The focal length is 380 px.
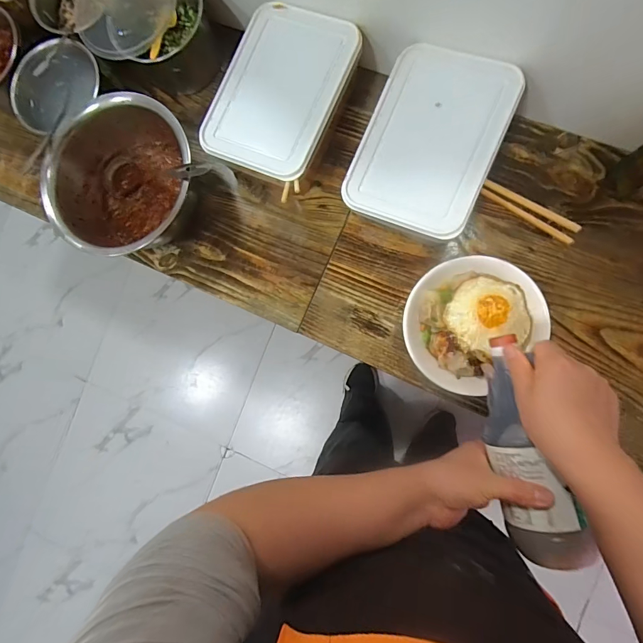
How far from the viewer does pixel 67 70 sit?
0.53m

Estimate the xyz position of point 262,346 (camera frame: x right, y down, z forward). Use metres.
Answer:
(-0.195, 0.084, 1.258)

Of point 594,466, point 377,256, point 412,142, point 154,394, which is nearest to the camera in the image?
point 594,466

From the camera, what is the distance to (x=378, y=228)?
52.3cm

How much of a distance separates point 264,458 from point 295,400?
22.9 cm

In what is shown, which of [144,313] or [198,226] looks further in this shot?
[144,313]

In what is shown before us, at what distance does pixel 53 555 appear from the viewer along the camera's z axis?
1322 millimetres

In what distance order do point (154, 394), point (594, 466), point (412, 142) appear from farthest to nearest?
point (154, 394)
point (412, 142)
point (594, 466)

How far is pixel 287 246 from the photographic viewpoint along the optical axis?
0.55 m

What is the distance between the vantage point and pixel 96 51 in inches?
19.78

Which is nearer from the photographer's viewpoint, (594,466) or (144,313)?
(594,466)

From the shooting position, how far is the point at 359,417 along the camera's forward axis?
3.541 feet

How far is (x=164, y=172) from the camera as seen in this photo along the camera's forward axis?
0.55 m

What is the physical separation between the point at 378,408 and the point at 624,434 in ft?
2.22

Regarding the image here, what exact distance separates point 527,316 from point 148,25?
2.157 feet

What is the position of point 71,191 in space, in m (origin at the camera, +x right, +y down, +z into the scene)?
(-0.348, -0.181, 0.528)

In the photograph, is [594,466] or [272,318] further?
[272,318]

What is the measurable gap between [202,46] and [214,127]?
18.2 cm

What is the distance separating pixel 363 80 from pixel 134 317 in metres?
1.04

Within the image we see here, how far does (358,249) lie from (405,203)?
3.90 inches

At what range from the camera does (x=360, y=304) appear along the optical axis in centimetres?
52.1

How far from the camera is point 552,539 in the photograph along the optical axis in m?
0.35

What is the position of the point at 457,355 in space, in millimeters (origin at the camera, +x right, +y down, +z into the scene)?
(165, 41, 459)
